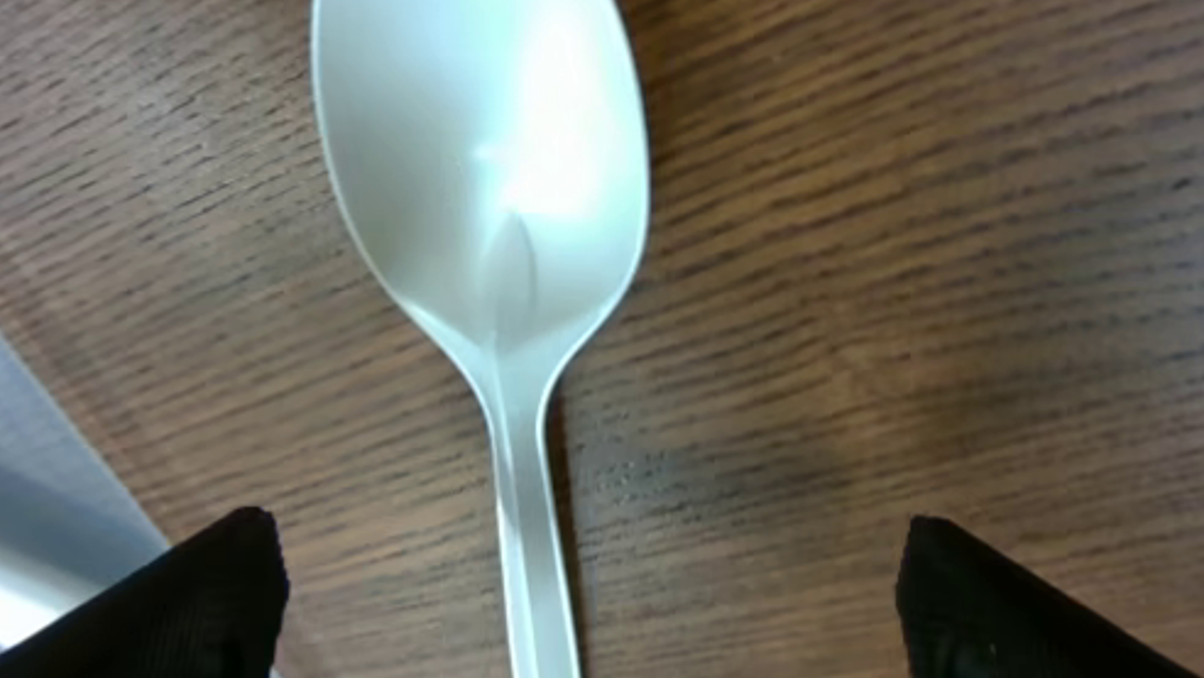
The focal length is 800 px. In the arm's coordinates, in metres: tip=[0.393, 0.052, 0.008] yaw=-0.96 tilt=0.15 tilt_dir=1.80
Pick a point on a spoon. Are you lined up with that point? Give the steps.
Spoon: pixel (468, 50)
Going straight down, the gripper lands at: (609, 451)
Offset right in the picture ~ -0.014 m
Offset up in the picture ~ 0.056 m
Picture right, in the arm's axes = (cos(yaw), sin(yaw)) = (cos(-0.96), sin(-0.96)) = (0.574, -0.819)
Picture up, in the arm's axes = (-sin(yaw), cos(yaw)) = (0.819, 0.574)
Move = offset right * picture right + offset up * picture up = -0.014 * (0.574, -0.819) + 0.056 * (0.819, 0.574) = (0.038, 0.044) m
Target = tip + move = (0.393, 0.052) + (0.038, 0.044) = (0.431, 0.096) m
Length of the move = sqrt(0.038**2 + 0.044**2) = 0.058 m
Lined up (within 0.02 m)? 0.058 >= 0.02, so no
